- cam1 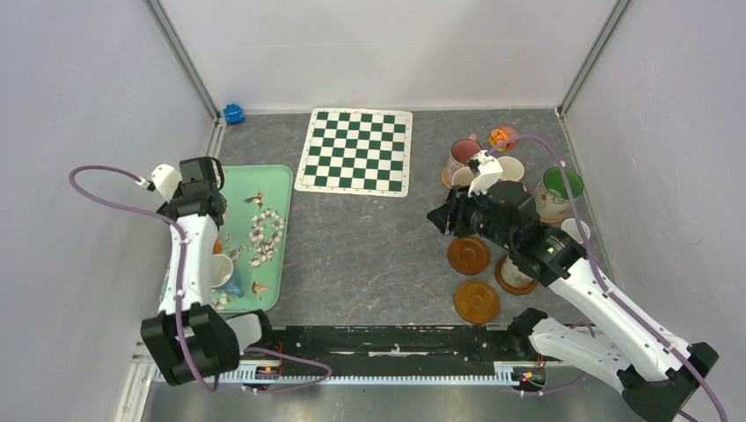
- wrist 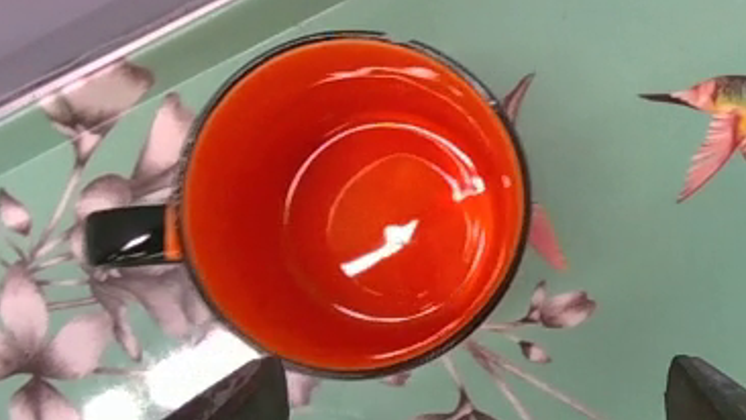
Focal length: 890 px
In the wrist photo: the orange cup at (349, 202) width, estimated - 8.8 cm
